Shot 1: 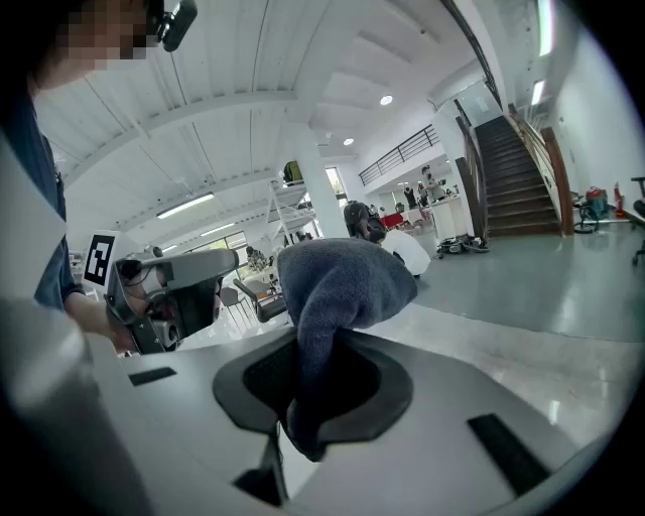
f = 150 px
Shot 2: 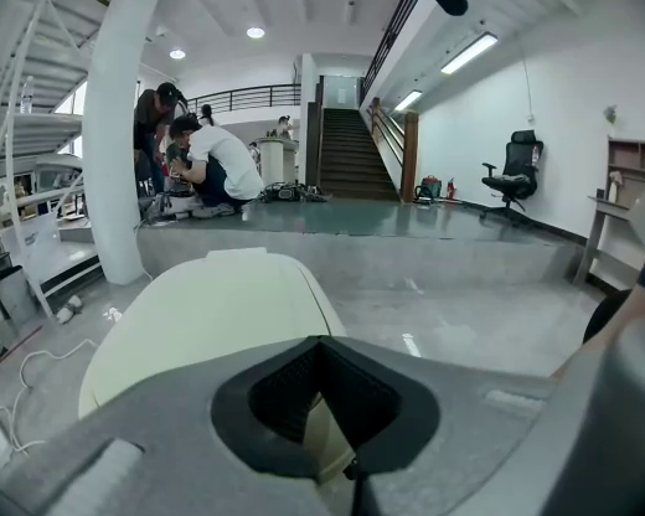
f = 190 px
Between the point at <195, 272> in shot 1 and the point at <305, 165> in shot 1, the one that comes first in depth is the point at <195, 272> in shot 1.
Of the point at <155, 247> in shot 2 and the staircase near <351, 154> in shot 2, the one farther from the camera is the staircase near <351, 154> in shot 2.
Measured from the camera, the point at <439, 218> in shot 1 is 2.01 m away.
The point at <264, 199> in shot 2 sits 1.97 m from the camera.
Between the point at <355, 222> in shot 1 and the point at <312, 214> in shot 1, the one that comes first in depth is the point at <312, 214> in shot 1.
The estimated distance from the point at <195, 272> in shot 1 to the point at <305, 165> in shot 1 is 1.93 m.
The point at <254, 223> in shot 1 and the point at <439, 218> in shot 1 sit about 5.69 m from each other.
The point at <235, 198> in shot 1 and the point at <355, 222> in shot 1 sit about 3.25 m from each other.
